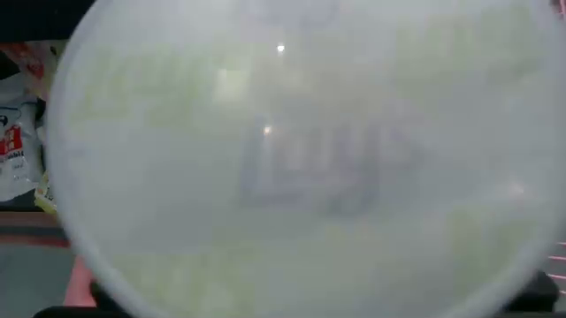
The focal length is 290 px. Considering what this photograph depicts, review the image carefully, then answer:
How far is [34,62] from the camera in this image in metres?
0.291

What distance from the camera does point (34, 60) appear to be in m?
0.289

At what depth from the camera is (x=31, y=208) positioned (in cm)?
49.2

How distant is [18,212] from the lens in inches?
20.01

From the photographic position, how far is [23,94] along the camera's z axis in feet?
1.707

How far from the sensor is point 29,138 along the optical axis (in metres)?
0.494
